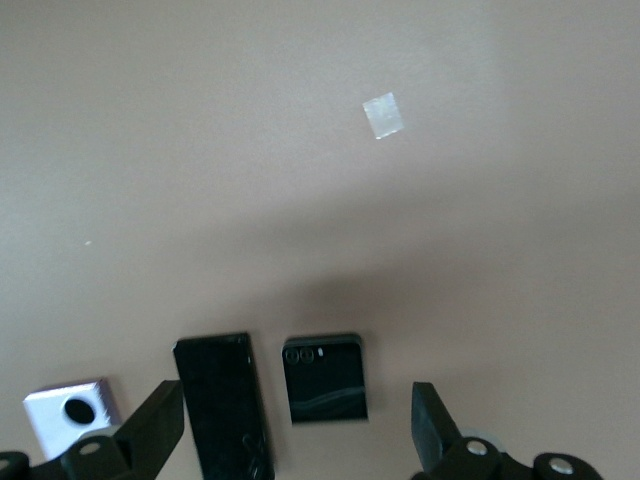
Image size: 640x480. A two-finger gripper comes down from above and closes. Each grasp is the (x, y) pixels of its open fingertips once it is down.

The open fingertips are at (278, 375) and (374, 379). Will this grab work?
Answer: Yes

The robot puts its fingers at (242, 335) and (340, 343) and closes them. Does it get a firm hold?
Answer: No

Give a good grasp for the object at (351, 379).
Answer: [[278, 382], [375, 376]]

